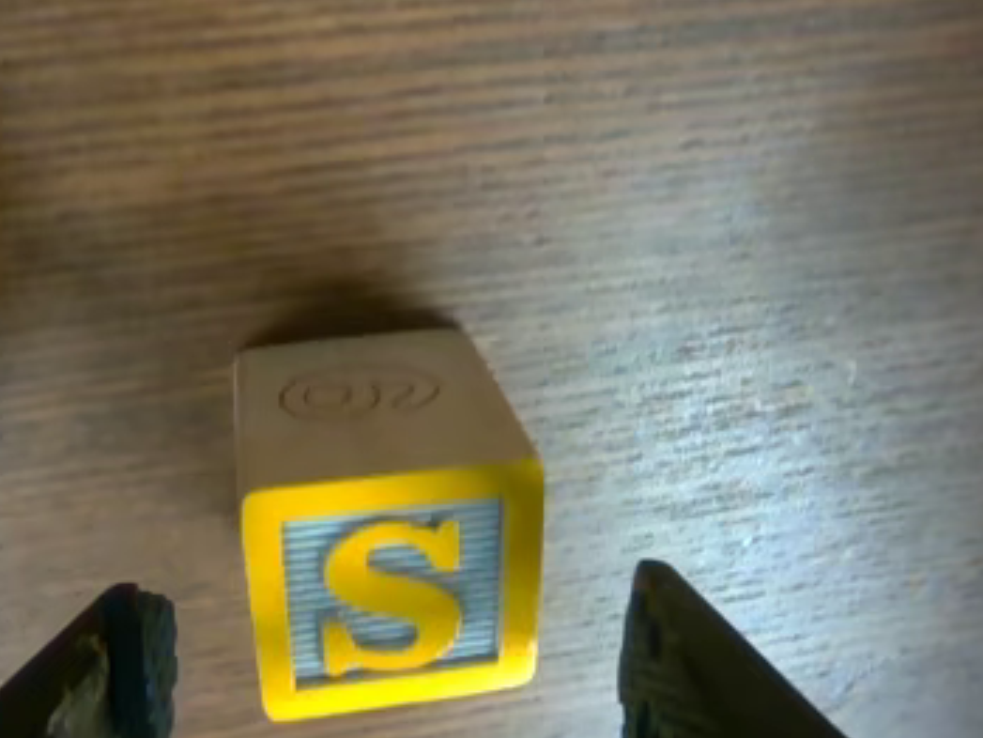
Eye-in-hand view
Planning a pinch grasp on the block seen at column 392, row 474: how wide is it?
Around 30mm
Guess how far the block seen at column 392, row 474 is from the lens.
Around 89mm
